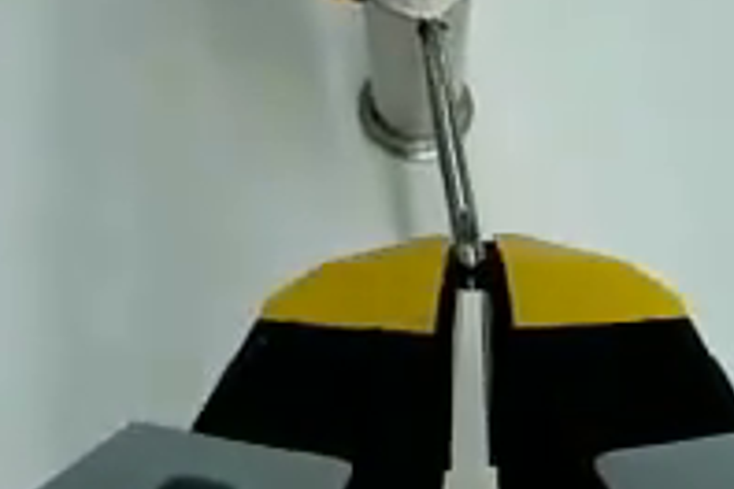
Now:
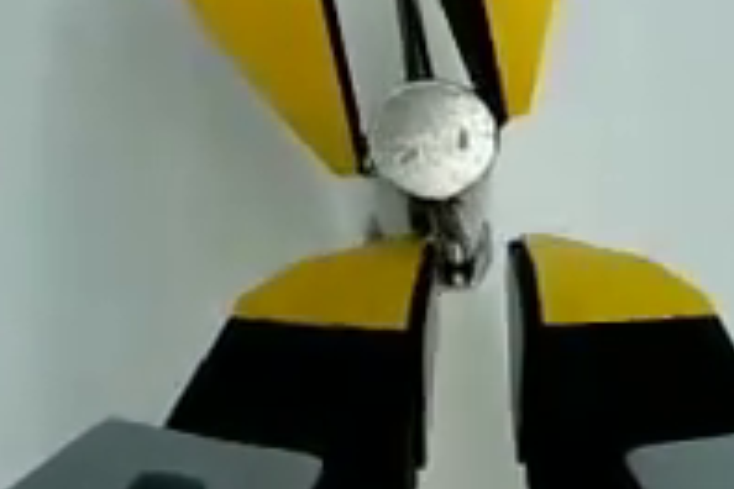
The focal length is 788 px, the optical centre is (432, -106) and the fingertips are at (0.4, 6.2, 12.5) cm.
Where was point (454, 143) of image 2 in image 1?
out of view
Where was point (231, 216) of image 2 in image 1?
[235, 109]
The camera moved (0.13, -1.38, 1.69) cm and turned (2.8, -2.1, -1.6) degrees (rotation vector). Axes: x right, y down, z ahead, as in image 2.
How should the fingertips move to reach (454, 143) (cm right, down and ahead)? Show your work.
Same point in image 1: out of view, so can't triangulate
Estimated depth ≈ 11.1 cm
Right of the camera = (x - centre x) * depth / focal length = (454 - 432) * 11.1 / 788 = 0.3 cm
Down from the camera = (y - centre y) * depth / focal length = (143 - (-106)) * 11.1 / 788 = 3.5 cm
Offset = (right, down, depth) - fingertips = (0.3, 3.5, 11.1) - (0.4, 6.2, 12.5) = (-0.1, -2.7, -1.4) cm
If I closed now, would that point be between the fingertips? no
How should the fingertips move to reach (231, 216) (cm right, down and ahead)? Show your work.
Same point in image 1: (235, 109)
Lens distortion: too large to triangulate
Estimated depth ≈ 16.2 cm
Right of the camera ≈ -4.5 cm
Down from the camera ≈ 7.2 cm
Offset = (right, down, depth) - fingertips = (-4.5, 7.2, 16.2) - (0.4, 6.2, 12.5) = (-4.9, 1.0, 3.7) cm
If I closed now, would that point be between the fingertips? no
